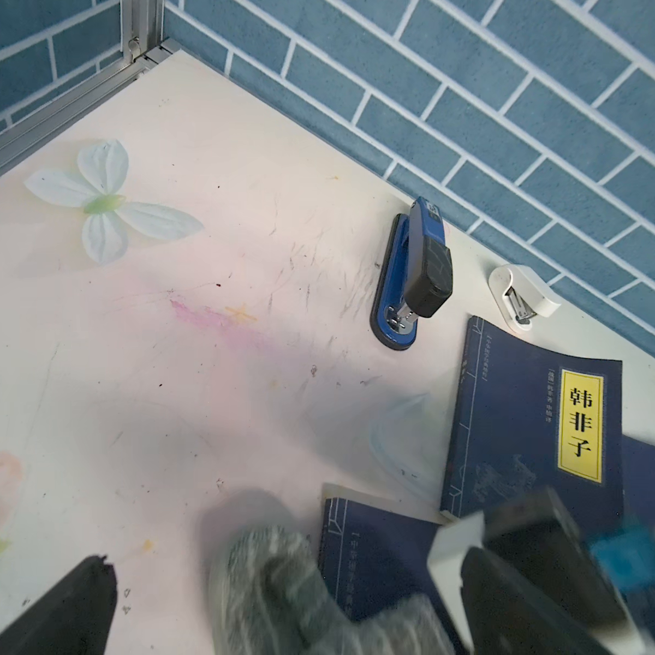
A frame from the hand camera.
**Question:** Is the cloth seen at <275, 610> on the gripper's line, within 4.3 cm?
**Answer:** nope

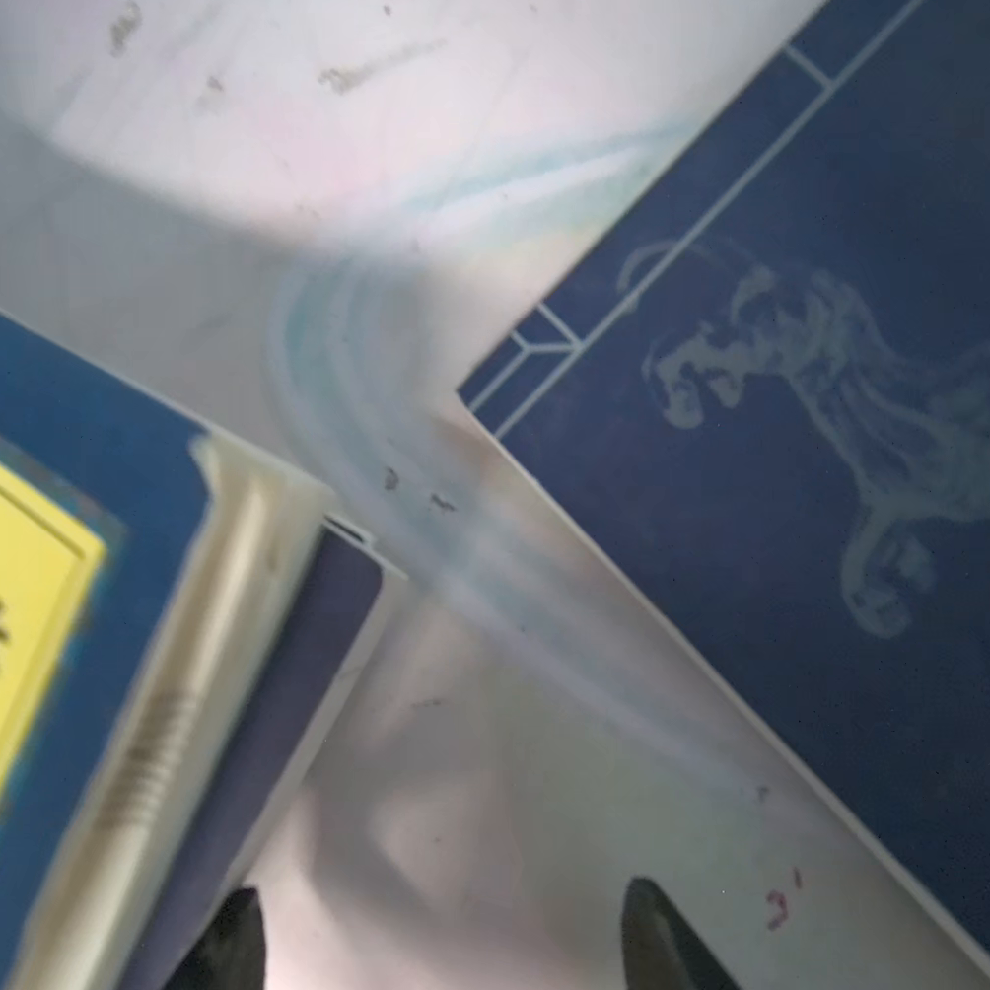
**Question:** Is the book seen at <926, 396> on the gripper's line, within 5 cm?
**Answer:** nope

